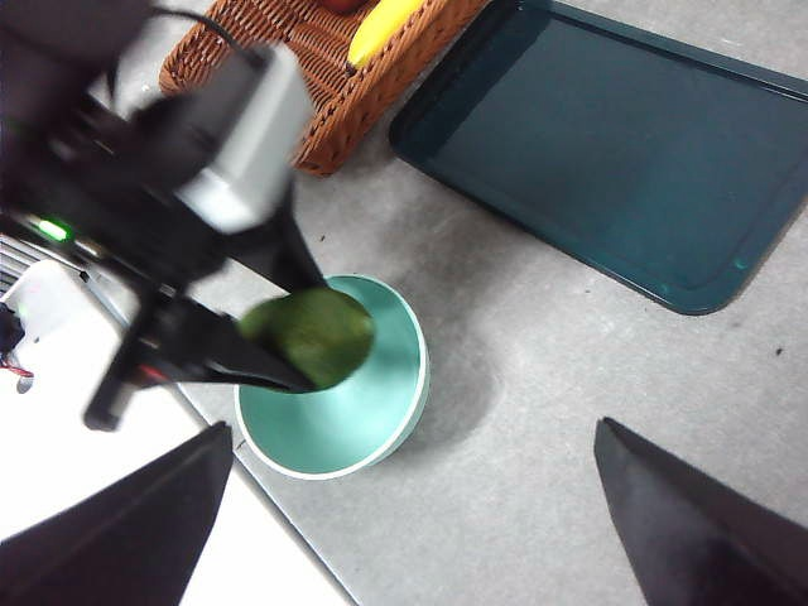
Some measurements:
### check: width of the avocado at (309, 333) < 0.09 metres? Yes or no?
Yes

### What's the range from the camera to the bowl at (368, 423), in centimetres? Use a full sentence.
Looking through the camera, the bowl at (368, 423) is about 35.6 centimetres away.

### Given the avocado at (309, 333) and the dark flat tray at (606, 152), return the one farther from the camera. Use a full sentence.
For the avocado at (309, 333) versus the dark flat tray at (606, 152), the deeper object is the dark flat tray.

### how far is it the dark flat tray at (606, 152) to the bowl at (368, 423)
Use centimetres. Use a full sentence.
A straight line from the dark flat tray at (606, 152) to the bowl at (368, 423) would be 23.4 centimetres long.

